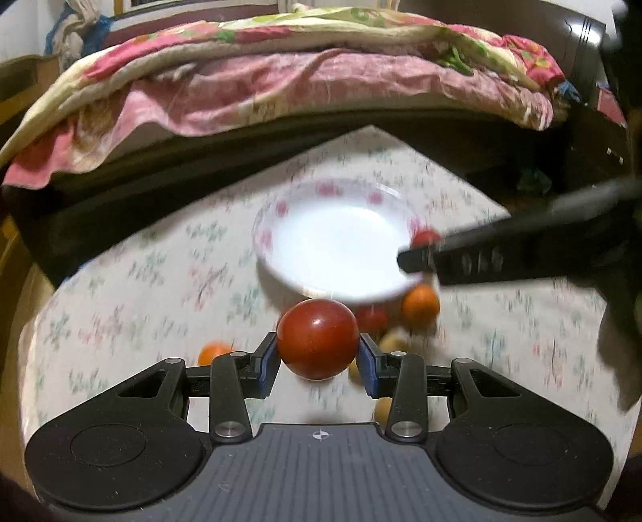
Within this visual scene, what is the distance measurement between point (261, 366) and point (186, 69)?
0.367 metres

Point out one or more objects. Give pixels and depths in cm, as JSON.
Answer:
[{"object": "dark red tomato", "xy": [317, 339], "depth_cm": 12.7}, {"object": "white flowered plate", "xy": [280, 209], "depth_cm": 33.0}]

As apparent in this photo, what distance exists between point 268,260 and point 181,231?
14.1cm

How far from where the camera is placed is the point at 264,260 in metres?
0.264

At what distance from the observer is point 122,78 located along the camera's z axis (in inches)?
9.87

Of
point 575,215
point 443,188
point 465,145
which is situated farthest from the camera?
point 465,145

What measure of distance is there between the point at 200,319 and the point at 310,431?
0.729 feet

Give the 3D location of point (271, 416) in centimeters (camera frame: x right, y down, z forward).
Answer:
(-3.6, 10.9, 20.4)

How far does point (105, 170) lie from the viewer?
308mm

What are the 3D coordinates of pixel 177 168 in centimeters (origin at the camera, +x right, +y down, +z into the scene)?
(-18.8, -13.6, 34.8)

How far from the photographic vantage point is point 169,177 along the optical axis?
0.349 meters

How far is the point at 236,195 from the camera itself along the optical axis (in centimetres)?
37.9

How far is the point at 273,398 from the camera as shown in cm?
21.4

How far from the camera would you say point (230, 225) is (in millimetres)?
346

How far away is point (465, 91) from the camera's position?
20.16 inches

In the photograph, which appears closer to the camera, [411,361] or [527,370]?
[411,361]

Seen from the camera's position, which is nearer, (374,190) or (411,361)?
(411,361)

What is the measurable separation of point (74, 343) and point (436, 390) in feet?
1.031
